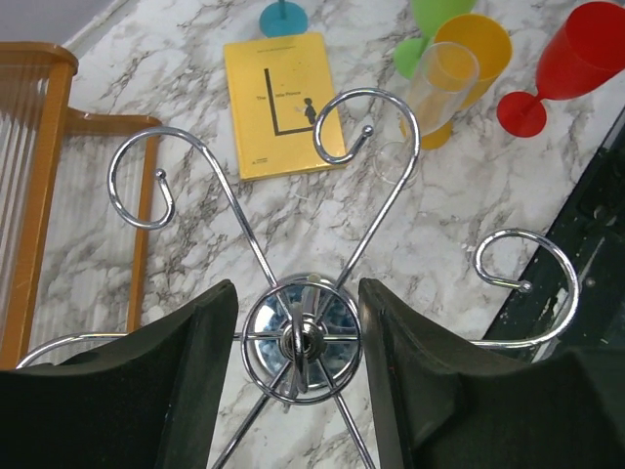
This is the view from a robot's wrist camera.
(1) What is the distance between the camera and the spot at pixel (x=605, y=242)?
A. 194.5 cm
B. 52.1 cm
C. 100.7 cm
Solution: B. 52.1 cm
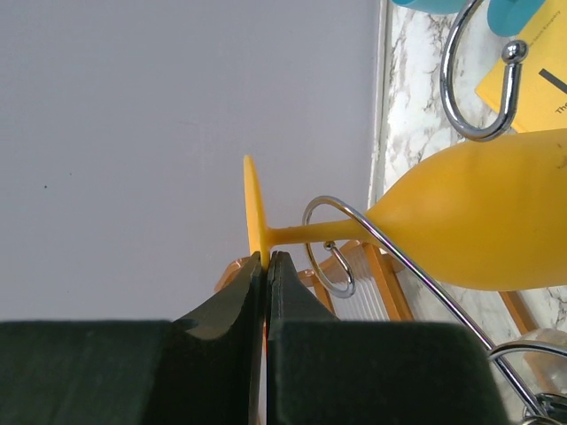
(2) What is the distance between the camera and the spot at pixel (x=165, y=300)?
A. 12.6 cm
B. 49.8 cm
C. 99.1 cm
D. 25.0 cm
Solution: B. 49.8 cm
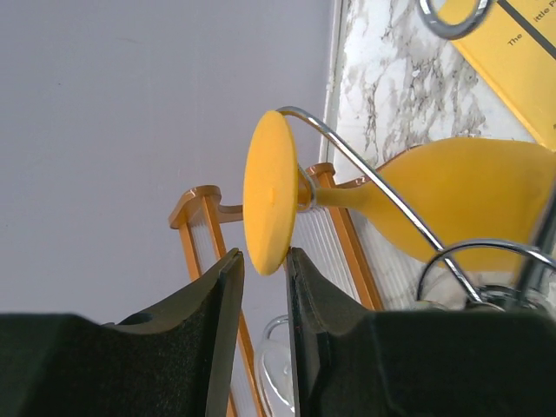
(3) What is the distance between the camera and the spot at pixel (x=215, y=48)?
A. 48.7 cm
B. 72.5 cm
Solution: A. 48.7 cm
